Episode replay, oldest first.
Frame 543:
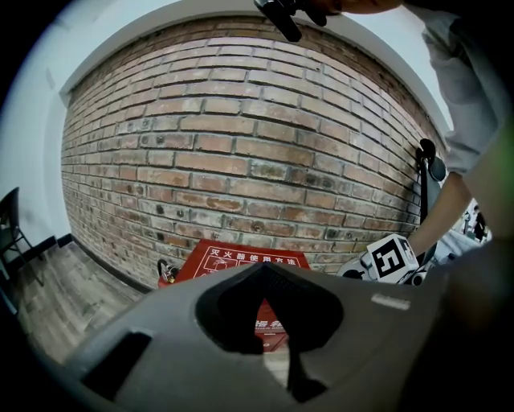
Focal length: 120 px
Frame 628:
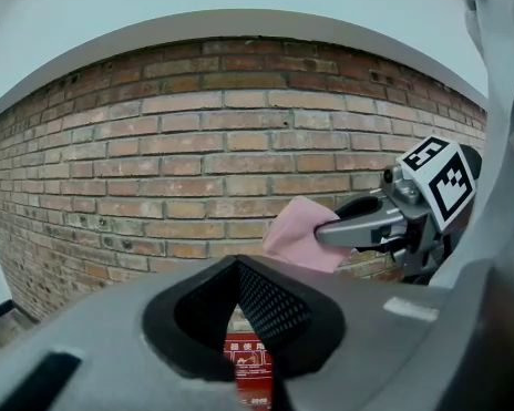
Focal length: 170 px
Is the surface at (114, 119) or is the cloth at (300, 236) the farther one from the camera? Probably the surface at (114, 119).
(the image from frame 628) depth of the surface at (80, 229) Roughly 15.6 inches from the viewpoint.
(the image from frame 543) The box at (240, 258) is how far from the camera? Roughly 13.0 inches from the viewpoint.
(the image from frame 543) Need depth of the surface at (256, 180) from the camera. About 14.0 inches.
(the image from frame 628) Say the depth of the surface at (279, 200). It's roughly 17.7 inches from the lens.
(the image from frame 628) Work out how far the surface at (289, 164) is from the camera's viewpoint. Looks like 17.1 inches.
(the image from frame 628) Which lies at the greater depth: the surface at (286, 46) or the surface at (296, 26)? The surface at (286, 46) lies farther out.
